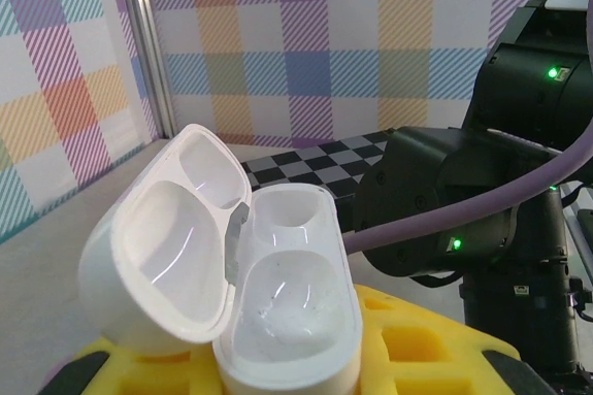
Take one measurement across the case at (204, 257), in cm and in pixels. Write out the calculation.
Actual span ~ 4.0 cm
Opposite edges: (109, 210), (361, 336)
Apparent span = sqrt((361 - 109)**2 + (336 - 210)**2) = 282 px
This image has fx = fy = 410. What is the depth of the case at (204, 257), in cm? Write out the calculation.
Depth = focal length * actual span / apparent span = 410 * 4.0 / 282 = 5.8 cm
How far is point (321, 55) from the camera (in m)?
0.747
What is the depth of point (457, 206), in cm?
13.5
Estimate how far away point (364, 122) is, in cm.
77.4
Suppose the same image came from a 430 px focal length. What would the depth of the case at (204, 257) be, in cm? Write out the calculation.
Depth = focal length * actual span / apparent span = 430 * 4.0 / 282 = 6.1 cm
